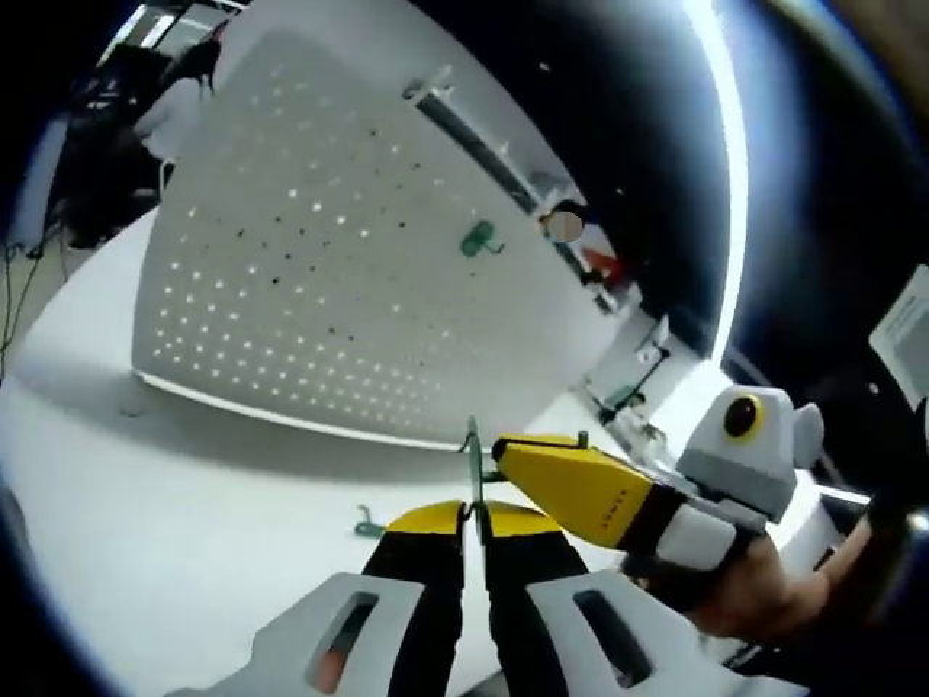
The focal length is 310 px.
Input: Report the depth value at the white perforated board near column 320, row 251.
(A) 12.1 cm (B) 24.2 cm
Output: (B)
